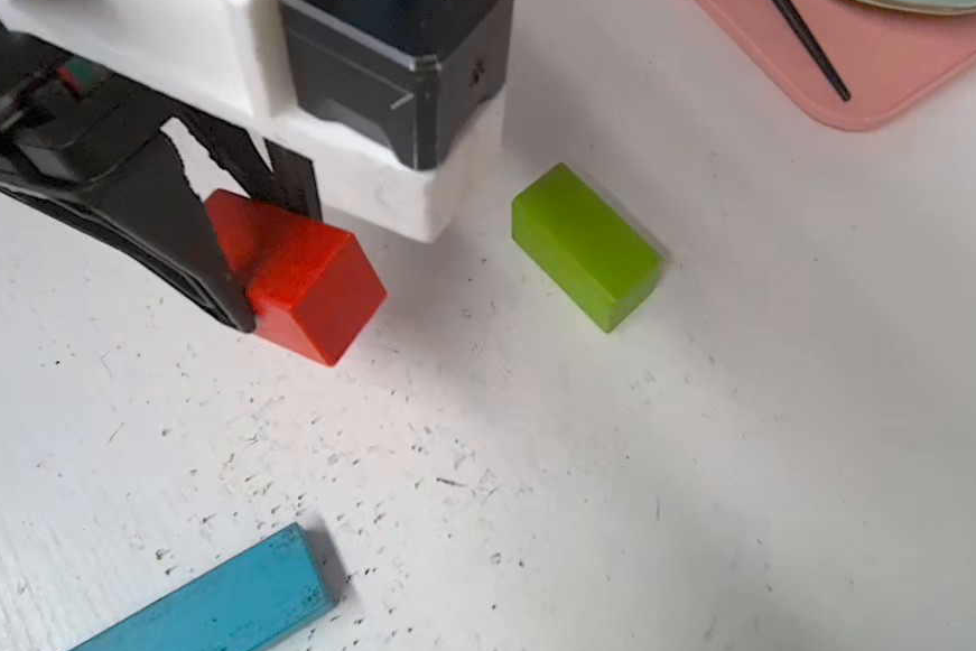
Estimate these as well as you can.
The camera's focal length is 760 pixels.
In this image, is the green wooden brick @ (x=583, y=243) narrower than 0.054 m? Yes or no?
Yes
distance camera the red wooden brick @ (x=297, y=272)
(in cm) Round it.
22
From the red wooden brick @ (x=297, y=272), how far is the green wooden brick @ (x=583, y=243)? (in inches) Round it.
5
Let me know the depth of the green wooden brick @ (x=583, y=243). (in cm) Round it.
31
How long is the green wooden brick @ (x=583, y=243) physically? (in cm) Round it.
7
